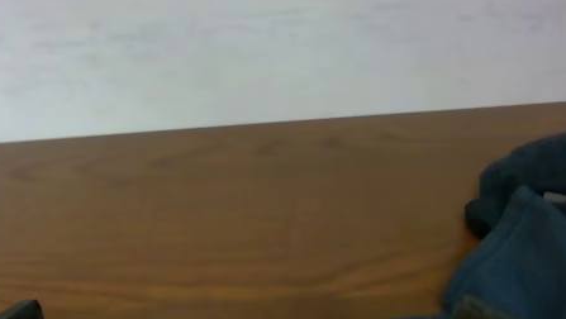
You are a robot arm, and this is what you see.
Question: Which sits further from the lens, pixel [565, 160] or pixel [343, 138]?
[A] pixel [565, 160]
[B] pixel [343, 138]
Answer: [B]

Question: Is it the case that pixel [524, 308] is closer to the camera than pixel [299, 98]?
[A] No
[B] Yes
Answer: [B]

Question: Of the two, pixel [120, 260] and pixel [257, 76], which one is farther back?
[A] pixel [120, 260]
[B] pixel [257, 76]
Answer: [B]

